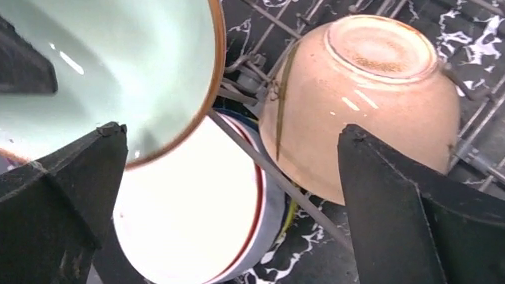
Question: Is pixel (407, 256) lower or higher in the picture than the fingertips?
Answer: lower

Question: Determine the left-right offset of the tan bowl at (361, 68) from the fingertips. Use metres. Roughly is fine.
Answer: right: 0.06 m

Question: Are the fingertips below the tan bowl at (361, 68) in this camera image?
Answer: yes

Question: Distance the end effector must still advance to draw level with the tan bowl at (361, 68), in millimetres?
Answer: roughly 61 mm

